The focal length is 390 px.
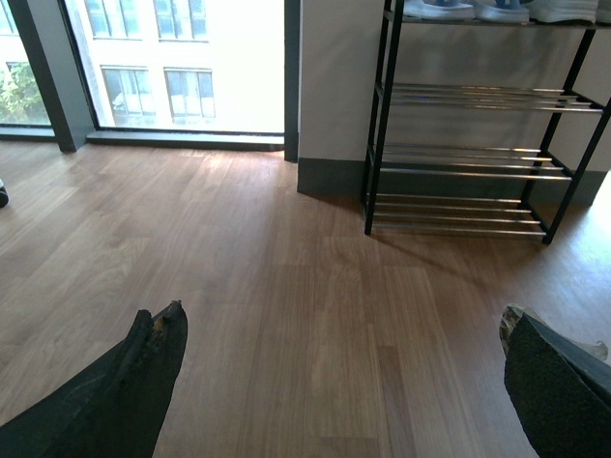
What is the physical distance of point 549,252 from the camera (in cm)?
95.4

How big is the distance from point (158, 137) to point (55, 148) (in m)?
0.428

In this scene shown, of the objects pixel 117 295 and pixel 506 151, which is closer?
pixel 117 295

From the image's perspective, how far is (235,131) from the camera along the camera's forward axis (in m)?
1.643

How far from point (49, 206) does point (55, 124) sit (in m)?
0.534

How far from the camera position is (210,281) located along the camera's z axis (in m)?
0.852

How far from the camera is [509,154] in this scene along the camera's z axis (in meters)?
1.136

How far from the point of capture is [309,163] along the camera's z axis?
1.214 meters

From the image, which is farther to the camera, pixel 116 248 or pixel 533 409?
pixel 116 248

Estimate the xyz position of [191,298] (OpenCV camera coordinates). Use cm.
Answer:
(-23.8, 14.5, 80.7)

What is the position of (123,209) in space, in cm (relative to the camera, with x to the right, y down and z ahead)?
(-53.8, -5.8, 113.6)

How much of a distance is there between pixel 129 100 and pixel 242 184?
29.68 inches

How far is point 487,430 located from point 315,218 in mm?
662

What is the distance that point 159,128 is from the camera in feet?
5.492

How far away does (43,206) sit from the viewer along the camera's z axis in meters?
1.155

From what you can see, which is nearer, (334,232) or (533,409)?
(533,409)

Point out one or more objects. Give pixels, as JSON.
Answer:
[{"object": "rack", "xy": [469, 160]}, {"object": "shoes", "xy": [500, 6]}]

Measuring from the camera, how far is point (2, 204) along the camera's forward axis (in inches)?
45.48
